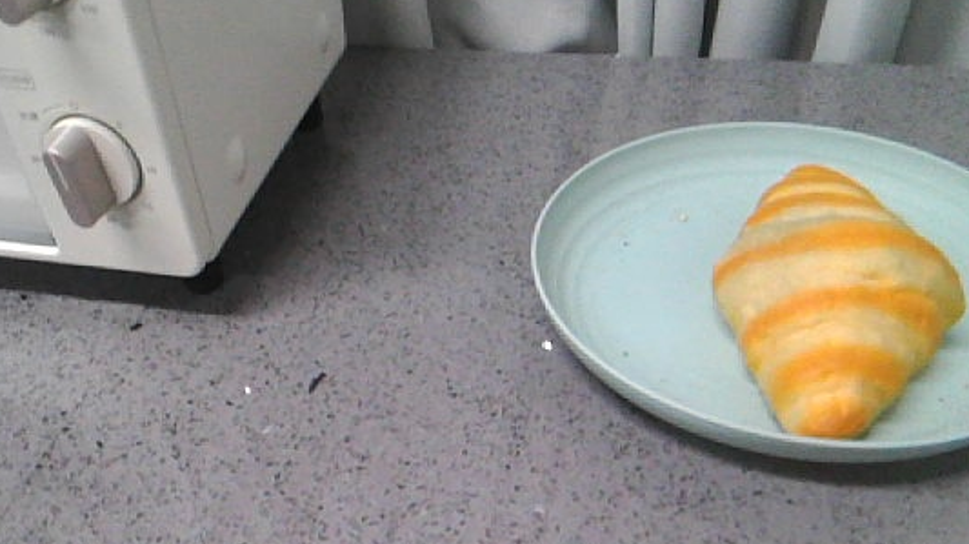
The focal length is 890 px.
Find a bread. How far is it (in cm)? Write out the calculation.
Location: (831, 295)
Endpoints: (738, 235), (909, 379)
Apparent span = √((909 − 738)² + (379 − 235)²) = 224 px
Actual span ≈ 7.9 cm
Depth = focal length × actual span / apparent span = 890 × 7.9 / 224 = 31.4 cm
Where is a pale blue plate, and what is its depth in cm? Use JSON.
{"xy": [637, 266], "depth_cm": 38.6}
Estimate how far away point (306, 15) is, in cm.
43.0
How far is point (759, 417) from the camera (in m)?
0.319
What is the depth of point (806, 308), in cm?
30.7
